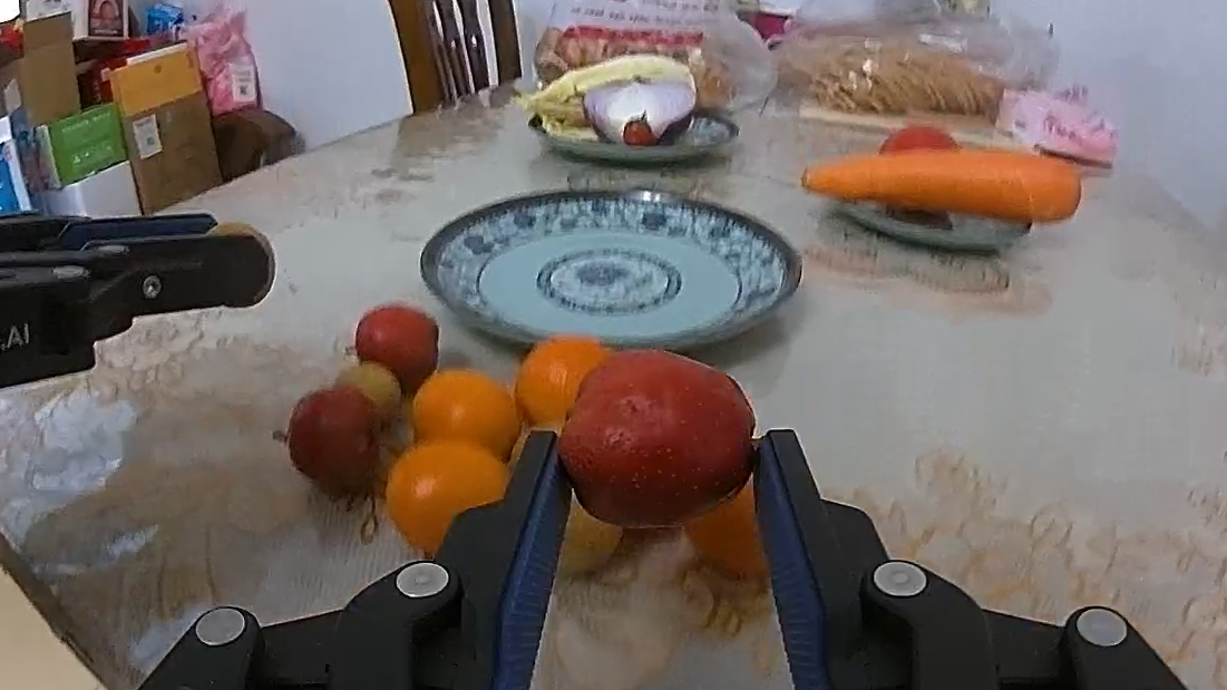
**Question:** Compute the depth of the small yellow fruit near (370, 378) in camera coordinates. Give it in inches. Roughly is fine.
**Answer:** 8 inches

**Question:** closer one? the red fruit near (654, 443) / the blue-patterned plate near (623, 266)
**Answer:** The red fruit

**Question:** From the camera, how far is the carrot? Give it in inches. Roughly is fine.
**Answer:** 15 inches

